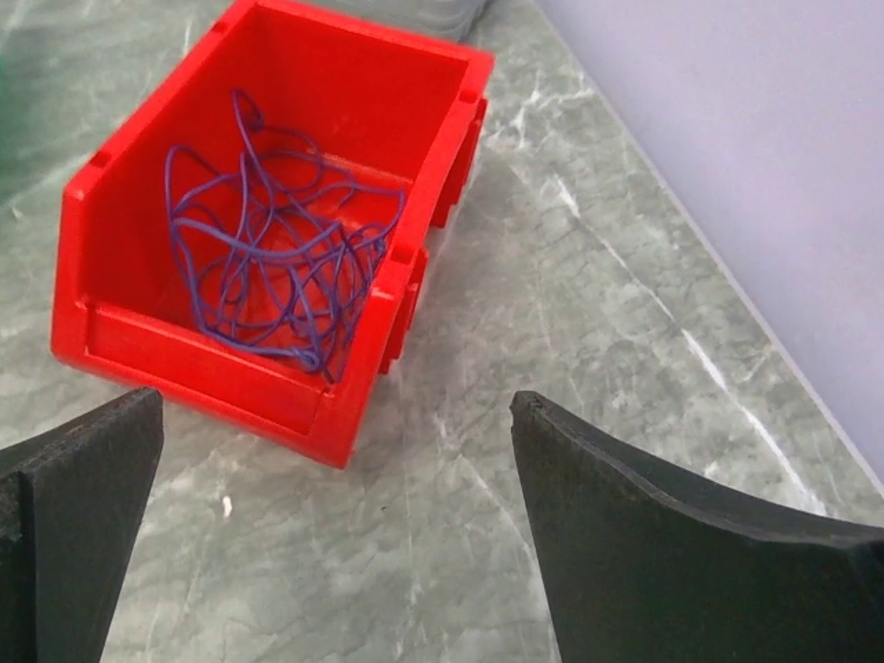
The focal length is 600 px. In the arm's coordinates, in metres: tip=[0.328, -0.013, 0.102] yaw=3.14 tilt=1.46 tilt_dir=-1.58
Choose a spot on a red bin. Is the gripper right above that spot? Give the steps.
Red bin: pixel (365, 83)
Where the gripper would land: (334, 515)
Offset right in the picture ≈ 0.011 m
Offset up in the picture ≈ 0.185 m
Picture right, in the arm's axes = (cos(yaw), sin(yaw)) = (cos(3.14), sin(3.14)) = (-1.000, 0.002)
Picture up, in the arm's axes = (-sin(yaw), cos(yaw)) = (-0.002, -1.000)
Move = offset right * picture right + offset up * picture up = 0.011 * (-1.000, 0.002) + 0.185 * (-0.002, -1.000) = (-0.011, -0.185) m
New position = tip + move = (0.328, -0.013) + (-0.011, -0.185) = (0.317, -0.198) m
Length of the move = sqrt((-0.011)^2 + (-0.185)^2) = 0.185 m
Lined up (within 0.02 m)? 0.185 >= 0.02, so no
